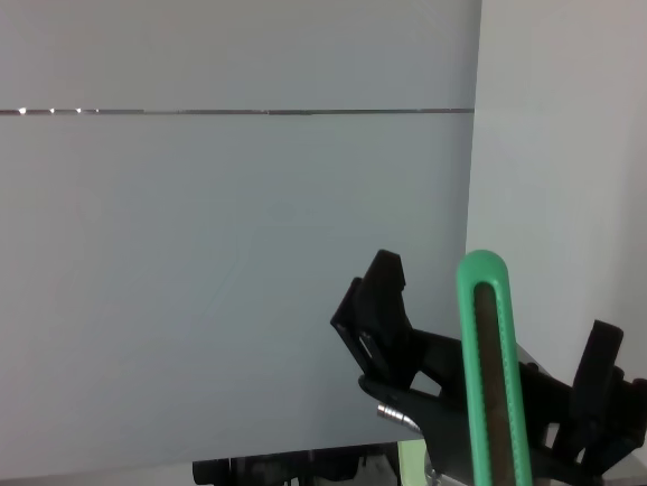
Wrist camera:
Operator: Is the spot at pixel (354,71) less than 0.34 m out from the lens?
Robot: No
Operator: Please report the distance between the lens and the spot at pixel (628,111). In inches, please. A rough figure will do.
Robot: 17 in, roughly.
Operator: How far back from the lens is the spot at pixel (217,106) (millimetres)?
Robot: I'd say 681 mm.
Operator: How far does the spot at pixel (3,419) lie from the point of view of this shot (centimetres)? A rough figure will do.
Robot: 74 cm or so.
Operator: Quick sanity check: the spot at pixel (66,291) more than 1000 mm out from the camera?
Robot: No
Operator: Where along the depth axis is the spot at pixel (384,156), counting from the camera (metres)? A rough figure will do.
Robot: Depth: 0.72 m.
